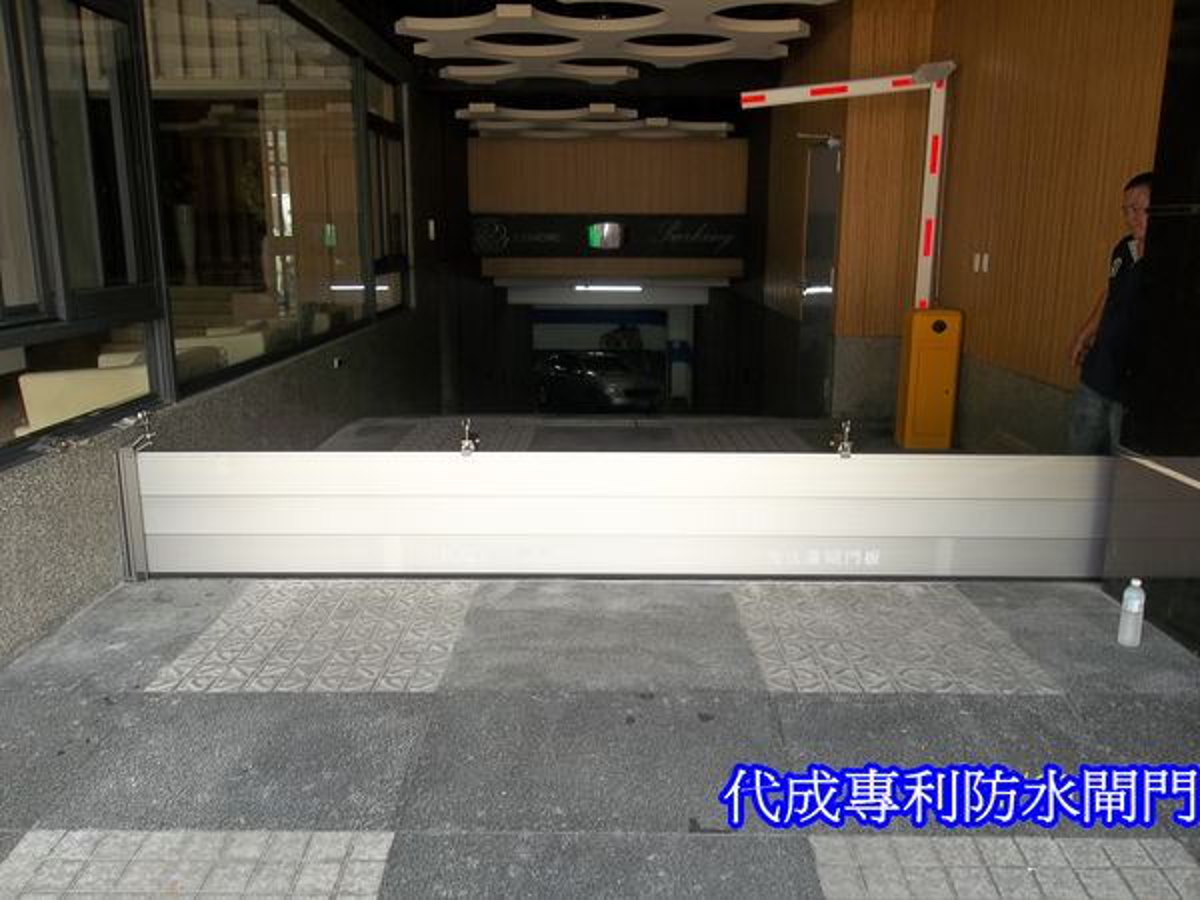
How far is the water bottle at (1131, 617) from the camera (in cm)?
341.5
